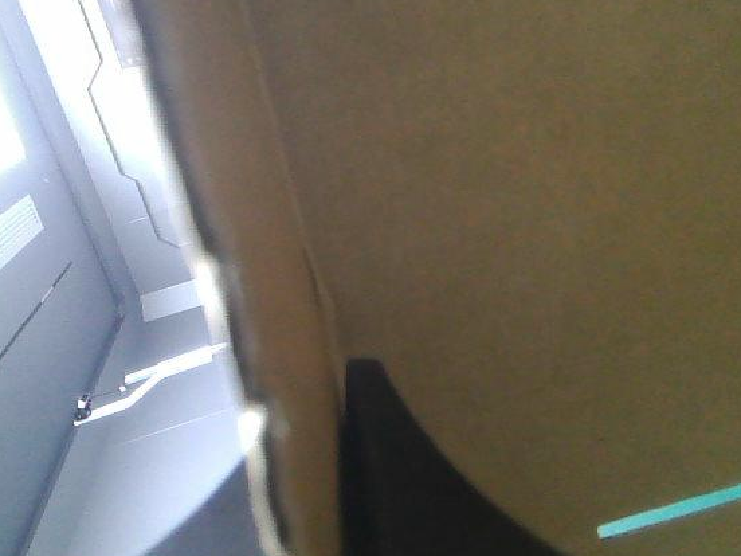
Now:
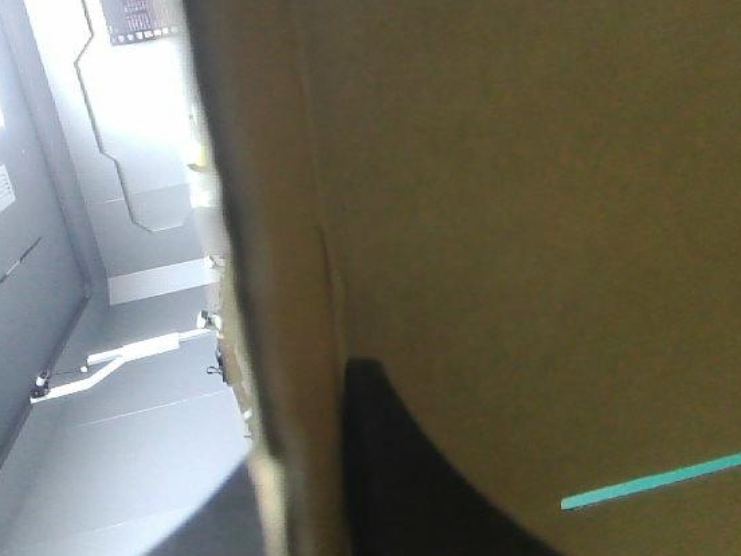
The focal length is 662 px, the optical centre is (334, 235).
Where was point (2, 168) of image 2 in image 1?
[27, 198]
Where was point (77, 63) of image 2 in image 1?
[90, 89]
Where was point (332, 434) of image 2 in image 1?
on the gripper
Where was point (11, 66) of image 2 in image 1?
[27, 98]
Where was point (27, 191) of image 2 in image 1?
[54, 218]
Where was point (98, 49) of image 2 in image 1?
[109, 73]
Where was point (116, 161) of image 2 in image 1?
[137, 181]
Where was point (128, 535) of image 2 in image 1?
hidden
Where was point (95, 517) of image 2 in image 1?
[147, 532]
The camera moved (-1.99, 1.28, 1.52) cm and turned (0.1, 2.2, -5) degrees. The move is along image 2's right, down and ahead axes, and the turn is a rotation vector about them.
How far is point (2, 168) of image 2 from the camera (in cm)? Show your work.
Match in image 1: (27, 198)
Lens distortion: small
Corrected for the turn = (27, 198) rotated by (-0.1, -2.2, 5) degrees = (0, 170)
Parallax in x = 0 - 2 = -2 px, too small to triangulate
Depth by eye: about 353.2 cm
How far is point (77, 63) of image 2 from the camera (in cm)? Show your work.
Match in image 1: (90, 89)
Lens distortion: small
Corrected for the turn = (90, 89) rotated by (-0.1, -2.2, 5) degrees = (75, 66)
Parallax in y = 66 - 63 = 3 px, too small to triangulate
Depth by eye: about 386.1 cm
